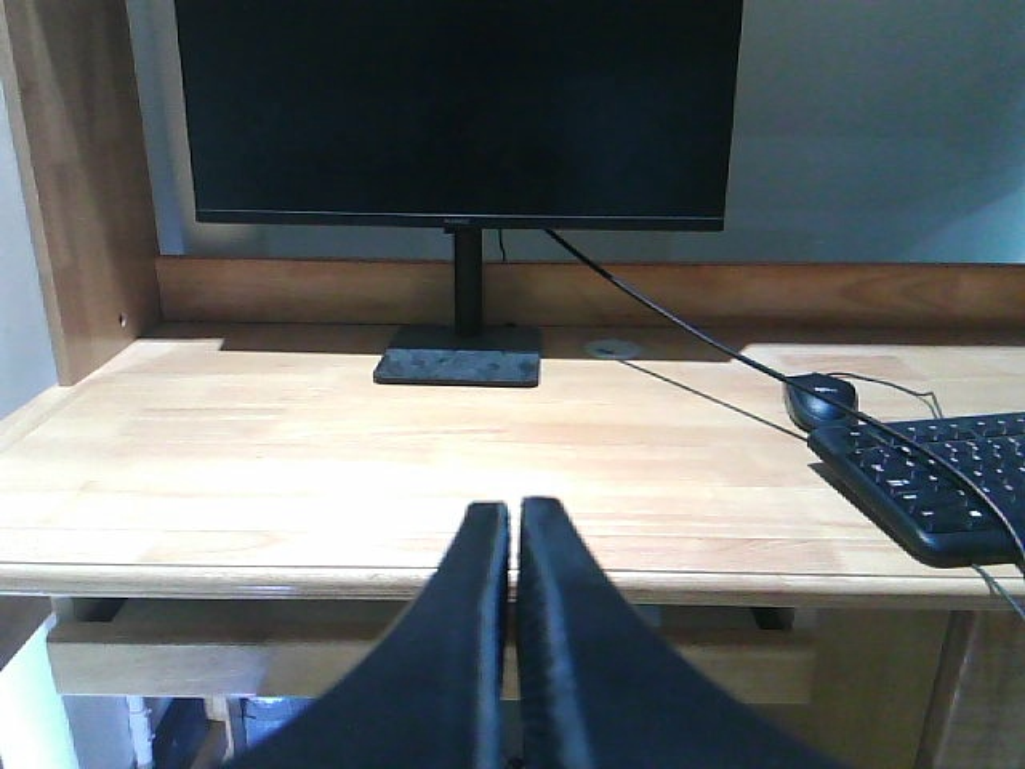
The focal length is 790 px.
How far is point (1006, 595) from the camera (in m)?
0.521
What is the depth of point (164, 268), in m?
0.978
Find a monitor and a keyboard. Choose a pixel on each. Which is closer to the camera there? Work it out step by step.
Monitor: at (457, 112), depth ≈ 80.3 cm
Keyboard: at (945, 481), depth ≈ 59.3 cm
Comparison: 59.3 < 80.3
Closer: keyboard
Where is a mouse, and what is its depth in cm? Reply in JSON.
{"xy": [819, 398], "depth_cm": 72.0}
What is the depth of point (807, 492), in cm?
62.8
